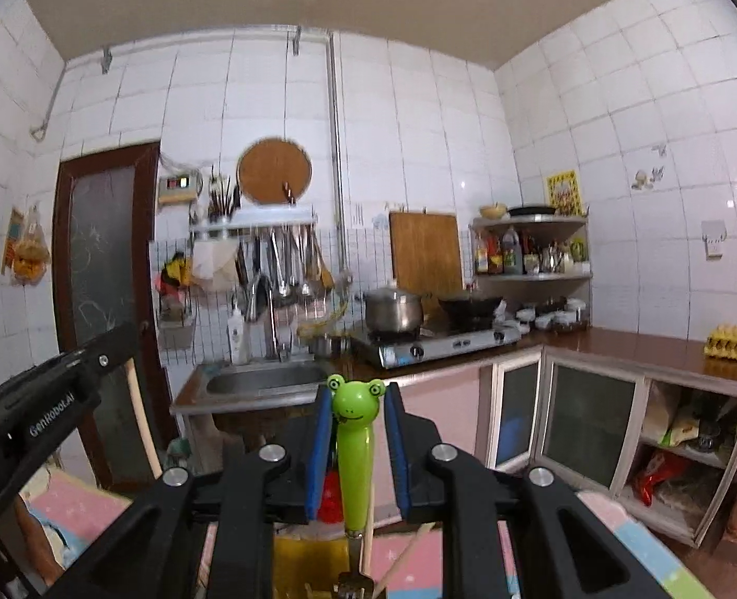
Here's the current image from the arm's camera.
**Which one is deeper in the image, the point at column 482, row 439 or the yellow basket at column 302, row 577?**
the point at column 482, row 439

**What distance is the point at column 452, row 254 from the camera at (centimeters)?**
180 centimeters

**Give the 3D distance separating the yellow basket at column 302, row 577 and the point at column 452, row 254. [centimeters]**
178 centimeters

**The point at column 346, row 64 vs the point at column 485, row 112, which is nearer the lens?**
the point at column 346, row 64

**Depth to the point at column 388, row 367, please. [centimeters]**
112 centimeters

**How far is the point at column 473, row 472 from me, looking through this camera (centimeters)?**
7 centimeters

